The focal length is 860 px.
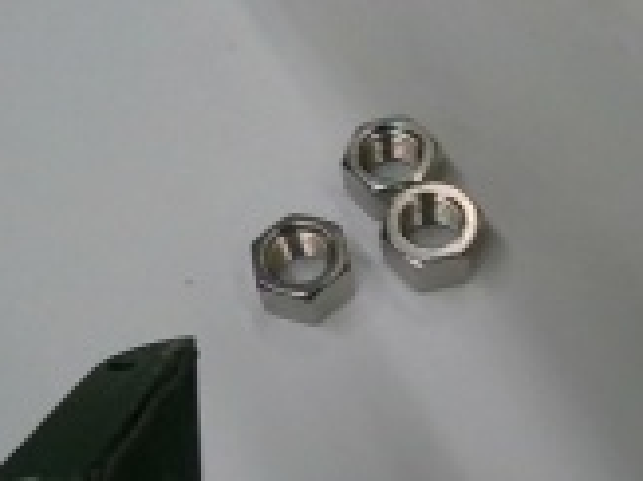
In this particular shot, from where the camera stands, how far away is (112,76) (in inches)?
9.71

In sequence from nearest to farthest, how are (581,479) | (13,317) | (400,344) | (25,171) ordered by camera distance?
(581,479)
(400,344)
(13,317)
(25,171)

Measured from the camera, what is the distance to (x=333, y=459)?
0.178 meters

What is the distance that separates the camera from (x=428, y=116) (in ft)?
0.730

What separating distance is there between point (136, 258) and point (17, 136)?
5.6 cm

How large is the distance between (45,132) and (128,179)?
0.031 metres

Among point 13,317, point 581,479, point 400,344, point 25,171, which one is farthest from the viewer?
point 25,171

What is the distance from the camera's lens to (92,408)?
0.083 m

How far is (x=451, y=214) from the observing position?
0.199 metres

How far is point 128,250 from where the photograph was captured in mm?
214

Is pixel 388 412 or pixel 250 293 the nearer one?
pixel 388 412

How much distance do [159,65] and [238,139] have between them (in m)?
0.037

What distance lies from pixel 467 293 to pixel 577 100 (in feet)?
0.203

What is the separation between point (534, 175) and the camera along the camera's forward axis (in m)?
0.208

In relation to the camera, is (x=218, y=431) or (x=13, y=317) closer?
(x=218, y=431)

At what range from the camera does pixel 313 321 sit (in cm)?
19.4

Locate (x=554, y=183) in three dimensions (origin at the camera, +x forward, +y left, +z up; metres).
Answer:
(0.206, -0.056, 0.014)

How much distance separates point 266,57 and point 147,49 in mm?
34

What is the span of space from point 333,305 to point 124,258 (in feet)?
0.180

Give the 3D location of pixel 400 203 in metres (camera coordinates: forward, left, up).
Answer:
(0.198, -0.018, 0.008)

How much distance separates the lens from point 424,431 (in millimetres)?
178

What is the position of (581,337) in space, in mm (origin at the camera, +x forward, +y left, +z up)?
(183, -57, -21)

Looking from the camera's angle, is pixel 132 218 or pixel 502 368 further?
pixel 132 218
